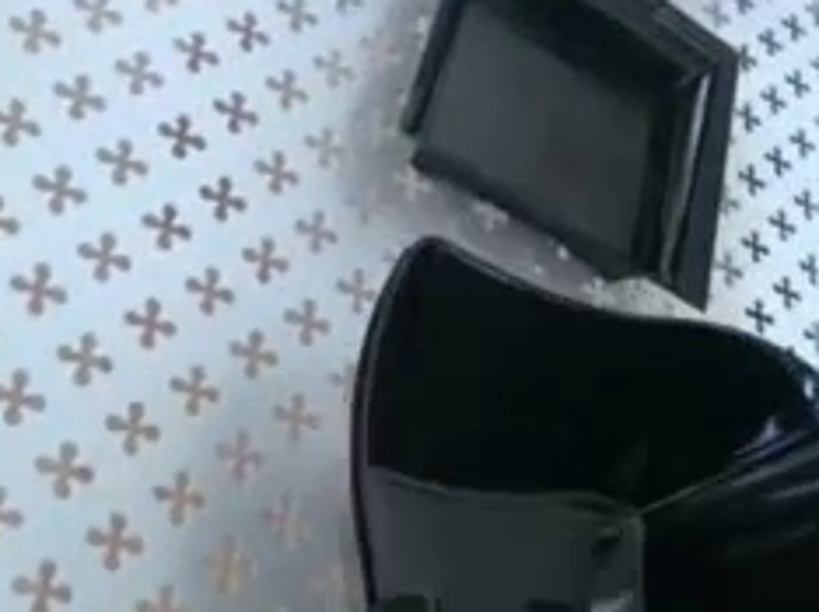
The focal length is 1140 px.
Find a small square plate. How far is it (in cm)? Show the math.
Location: (565, 117)
Edges: (438, 14), (721, 175)
Size in the image = √((721 − 438)² + (175 − 14)²) = 326 px
True size ≈ 6.0 cm
Distance = focal length × true size ÷ size in the image = 1140 × 6.0 ÷ 326 = 21.0 cm
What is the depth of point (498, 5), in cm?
20.5
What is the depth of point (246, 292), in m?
0.17
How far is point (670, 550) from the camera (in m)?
0.17
